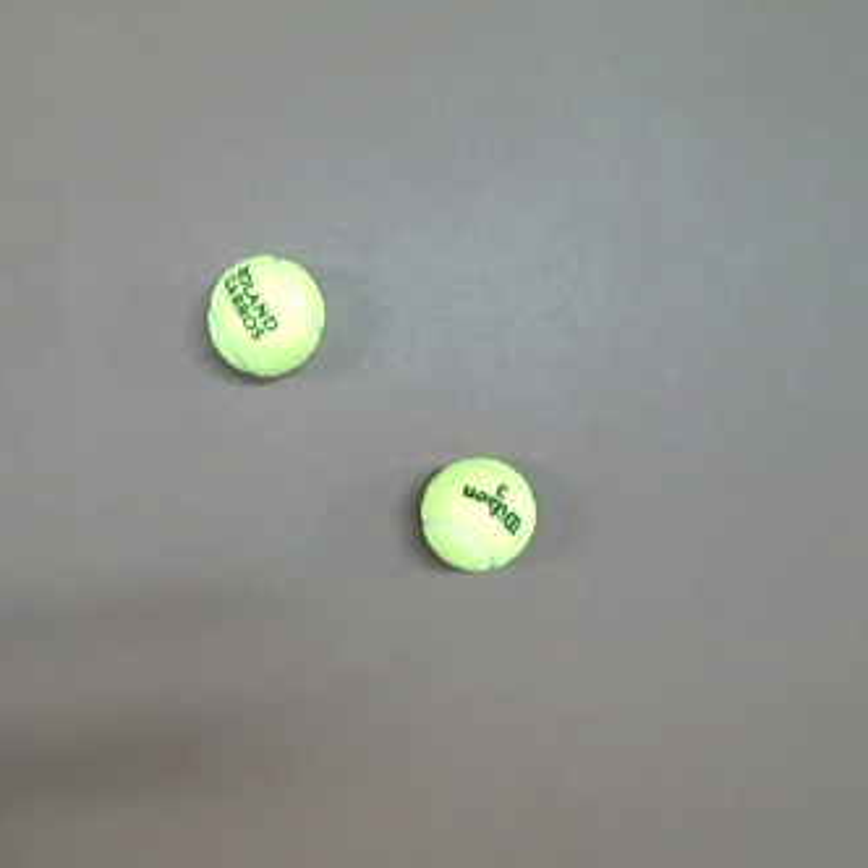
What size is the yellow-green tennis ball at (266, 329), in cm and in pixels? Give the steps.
Actual size ≈ 6.7 cm
Edge pixels: (266, 257), (266, 377)
Size in the image = 377 - 257 = 120 px
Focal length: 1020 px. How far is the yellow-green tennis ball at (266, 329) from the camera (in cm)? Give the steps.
Depth = focal length * actual size / size in the image = 1020 * 6.7 / 120 = 57.0 cm
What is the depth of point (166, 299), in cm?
62.2
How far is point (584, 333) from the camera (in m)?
0.626
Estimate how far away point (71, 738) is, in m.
0.666
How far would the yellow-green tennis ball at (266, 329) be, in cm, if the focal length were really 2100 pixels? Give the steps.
Depth = focal length * actual size / size in the image = 2100 * 6.7 / 120 = 117.2 cm
